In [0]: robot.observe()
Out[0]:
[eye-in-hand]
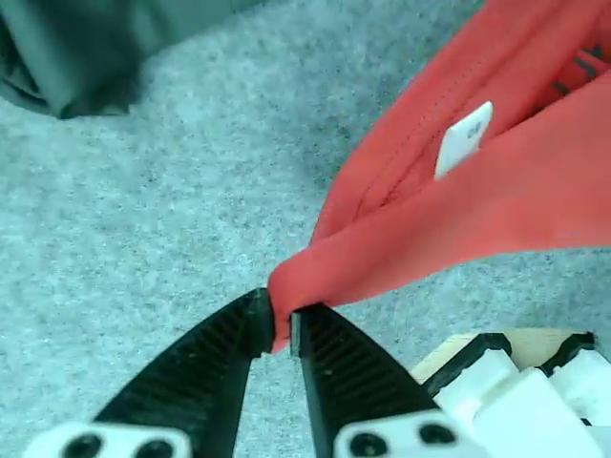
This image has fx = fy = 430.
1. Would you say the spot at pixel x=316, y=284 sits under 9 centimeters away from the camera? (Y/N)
N
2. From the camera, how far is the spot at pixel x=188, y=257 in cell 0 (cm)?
17.1 centimeters
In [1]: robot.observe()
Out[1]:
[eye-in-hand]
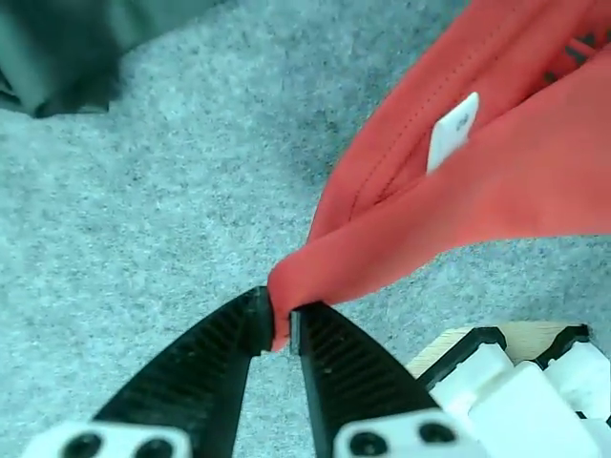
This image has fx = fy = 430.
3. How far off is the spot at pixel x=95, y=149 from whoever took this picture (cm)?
14.4 centimeters
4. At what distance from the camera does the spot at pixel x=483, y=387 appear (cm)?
21.1 centimeters
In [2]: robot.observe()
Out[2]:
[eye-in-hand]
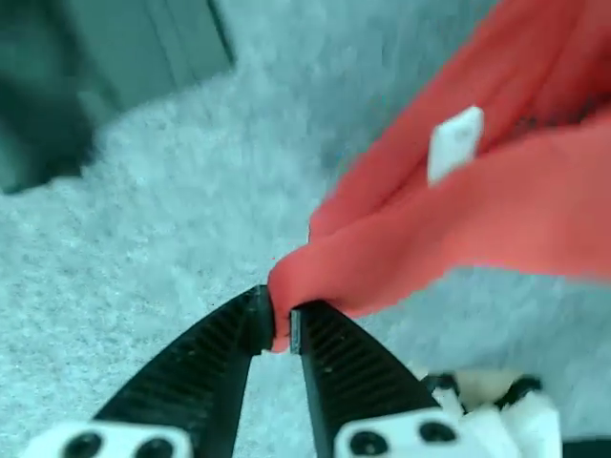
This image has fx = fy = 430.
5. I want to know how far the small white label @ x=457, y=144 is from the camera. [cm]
13.6 centimeters
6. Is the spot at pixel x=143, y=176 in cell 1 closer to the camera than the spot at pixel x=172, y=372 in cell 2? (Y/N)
N
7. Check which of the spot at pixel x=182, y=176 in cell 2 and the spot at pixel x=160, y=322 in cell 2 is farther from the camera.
the spot at pixel x=160, y=322 in cell 2
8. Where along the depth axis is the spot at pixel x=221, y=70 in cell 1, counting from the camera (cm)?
13.7 centimeters
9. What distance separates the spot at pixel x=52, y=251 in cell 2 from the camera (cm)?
16.8 centimeters
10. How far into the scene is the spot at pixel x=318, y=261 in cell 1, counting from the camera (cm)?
13.6 centimeters
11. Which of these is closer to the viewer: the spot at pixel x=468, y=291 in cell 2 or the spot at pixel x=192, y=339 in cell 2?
the spot at pixel x=192, y=339 in cell 2
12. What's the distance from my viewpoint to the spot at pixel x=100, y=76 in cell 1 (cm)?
12.5 centimeters
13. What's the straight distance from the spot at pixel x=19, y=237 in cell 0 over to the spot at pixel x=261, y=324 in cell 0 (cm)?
10.1 centimeters
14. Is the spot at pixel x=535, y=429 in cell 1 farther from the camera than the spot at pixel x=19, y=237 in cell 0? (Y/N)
Y
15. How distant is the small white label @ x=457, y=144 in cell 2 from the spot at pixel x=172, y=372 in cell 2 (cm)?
10.5 centimeters
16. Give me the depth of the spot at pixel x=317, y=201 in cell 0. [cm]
16.6 centimeters
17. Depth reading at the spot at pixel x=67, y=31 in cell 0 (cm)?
11.0 centimeters
